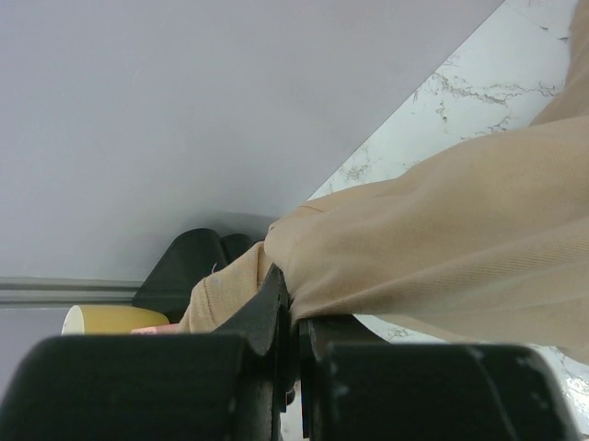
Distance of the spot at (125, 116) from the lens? 34.7 cm.
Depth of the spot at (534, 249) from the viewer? 11.7 cm.
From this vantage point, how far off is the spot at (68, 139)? 34.2 cm.
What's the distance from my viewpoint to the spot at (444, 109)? 44.2 cm.
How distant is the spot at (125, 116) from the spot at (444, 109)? 36.1 cm.
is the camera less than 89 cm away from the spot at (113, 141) Yes.
